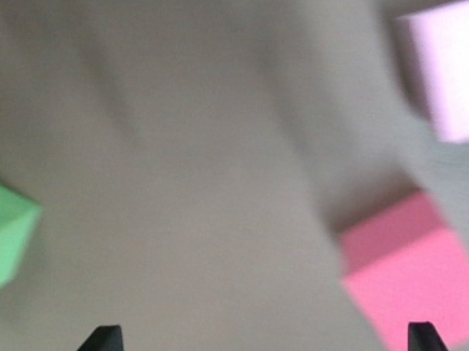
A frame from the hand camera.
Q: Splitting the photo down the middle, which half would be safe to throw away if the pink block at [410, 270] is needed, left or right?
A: Left
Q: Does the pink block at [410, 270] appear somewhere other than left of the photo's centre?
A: Yes
